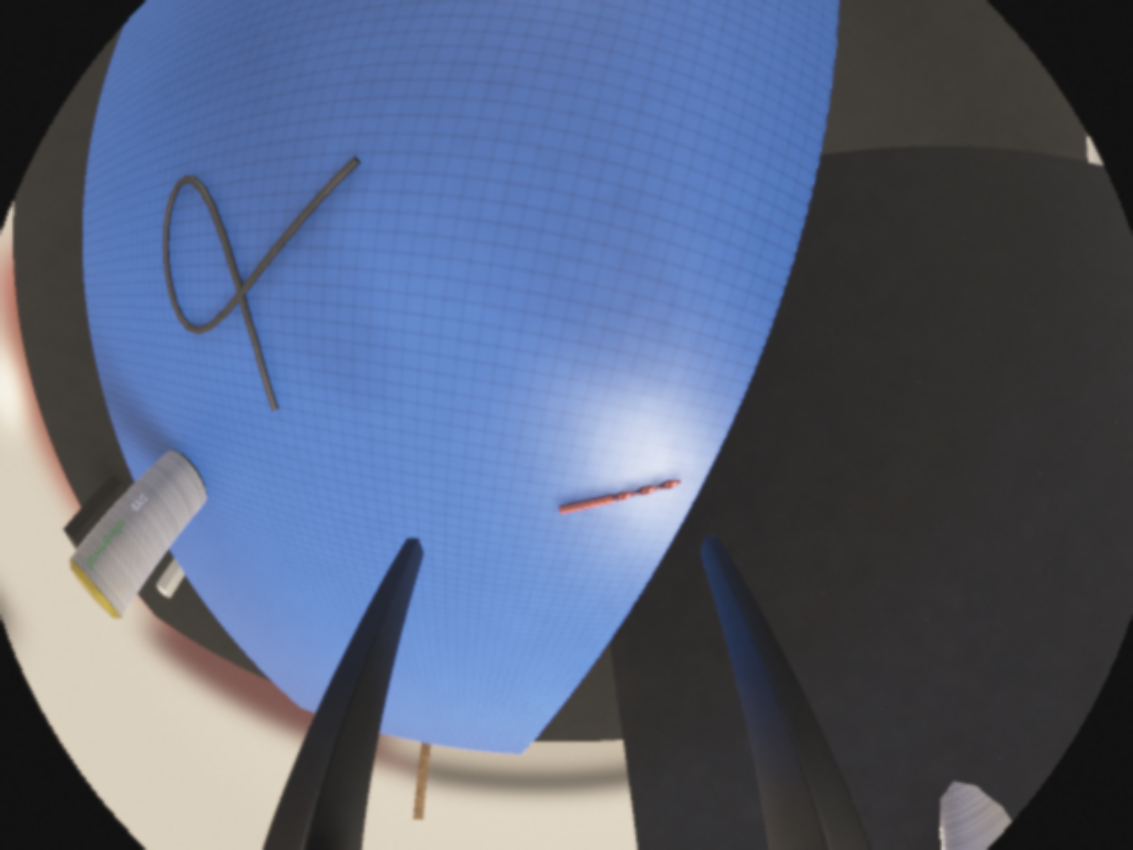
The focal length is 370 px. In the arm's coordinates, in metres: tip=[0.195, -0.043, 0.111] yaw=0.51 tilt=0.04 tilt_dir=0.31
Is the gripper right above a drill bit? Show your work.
Drill bit: at (616, 496)
Where the gripper would land: (557, 455)
Offset right in the image: about 0.032 m
Offset up in the image: about -0.026 m
Image right, in the arm's axes = (cos(yaw), sin(yaw)) = (cos(0.51), sin(0.51)) = (0.873, 0.488)
Image up, in the arm's axes = (-sin(yaw), cos(yaw)) = (-0.488, 0.873)
Move = offset right * image right + offset up * image up = 0.032 * (0.873, 0.488) + (-0.026) * (-0.488, 0.873) = (0.041, -0.007) m
New position = tip + move = (0.195, -0.043) + (0.041, -0.007) = (0.236, -0.050) m
Distance to move = sqrt(0.041^2 + (-0.007)^2) = 0.042 m
Lined up (within 0.02 m)? 0.042 >= 0.02, so no
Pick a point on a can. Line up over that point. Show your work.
Can: at (170, 512)
Where the gripper would land: (557, 455)
Offset right in the image: about -0.273 m
Offset up in the image: about -0.020 m
Image right, in the arm's axes = (cos(yaw), sin(yaw)) = (cos(0.51), sin(0.51)) = (0.873, 0.488)
Image up, in the arm's axes = (-sin(yaw), cos(yaw)) = (-0.488, 0.873)
Move = offset right * image right + offset up * image up = -0.273 * (0.873, 0.488) + (-0.020) * (-0.488, 0.873) = (-0.229, -0.151) m
New position = tip + move = (0.195, -0.043) + (-0.229, -0.151) = (-0.034, -0.194) m
Distance to move = sqrt((-0.229)^2 + (-0.151)^2) = 0.274 m
Lined up to begin with (within 0.02 m)? 0.274 >= 0.02, so no
